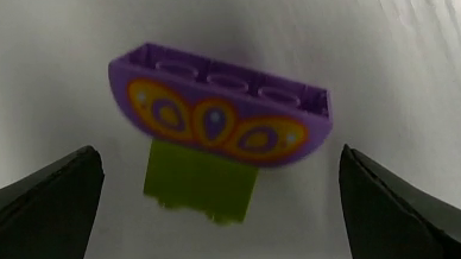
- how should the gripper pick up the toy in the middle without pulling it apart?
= close the fingers gently on the two ends of the wider top piece and lift it slowly straight up.
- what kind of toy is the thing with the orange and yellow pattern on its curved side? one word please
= lego
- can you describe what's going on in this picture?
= two dark gripper fingers reach in from the lower left and right toward a small toy on a plain greyish surface. the toy is a purple lego piece with a rounded, orange and yellow patterned side, joined to a lime-yellow piece below it. the picture is dim and a bit blurry, and nothing else is clearly visible on the surface.
